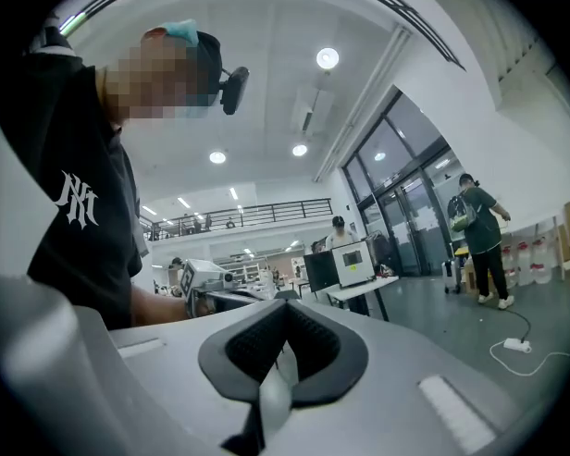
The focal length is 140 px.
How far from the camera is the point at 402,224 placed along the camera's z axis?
3.150 m

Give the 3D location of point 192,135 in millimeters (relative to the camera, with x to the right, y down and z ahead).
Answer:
(-2801, -2815, 3382)

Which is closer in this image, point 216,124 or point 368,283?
point 368,283

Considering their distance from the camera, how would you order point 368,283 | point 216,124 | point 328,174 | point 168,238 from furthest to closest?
point 328,174 > point 168,238 > point 216,124 > point 368,283

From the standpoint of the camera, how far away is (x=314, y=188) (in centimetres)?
627.1

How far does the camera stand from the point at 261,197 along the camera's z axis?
225.65 inches

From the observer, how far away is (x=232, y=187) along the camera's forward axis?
5.721 metres

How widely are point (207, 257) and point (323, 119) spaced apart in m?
6.060

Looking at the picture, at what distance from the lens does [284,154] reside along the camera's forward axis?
16.499 feet

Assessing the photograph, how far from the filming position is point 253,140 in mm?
4186

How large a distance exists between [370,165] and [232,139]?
4.544m

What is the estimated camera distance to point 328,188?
20.331 feet

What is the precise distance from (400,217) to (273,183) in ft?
16.153

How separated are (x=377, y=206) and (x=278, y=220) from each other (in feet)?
11.801

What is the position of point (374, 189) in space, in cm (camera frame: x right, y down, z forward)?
(286.8, -126.1, 397.9)

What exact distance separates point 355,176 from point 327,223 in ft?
7.129

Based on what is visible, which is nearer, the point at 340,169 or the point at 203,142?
the point at 203,142

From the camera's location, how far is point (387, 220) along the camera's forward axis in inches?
143.48

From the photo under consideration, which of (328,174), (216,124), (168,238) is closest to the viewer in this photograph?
(216,124)

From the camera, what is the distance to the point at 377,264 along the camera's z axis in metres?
3.407

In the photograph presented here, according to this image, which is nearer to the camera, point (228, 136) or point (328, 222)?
point (228, 136)

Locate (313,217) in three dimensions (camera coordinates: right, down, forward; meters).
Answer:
(1.126, -0.406, 5.517)

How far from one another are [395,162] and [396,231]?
1930mm
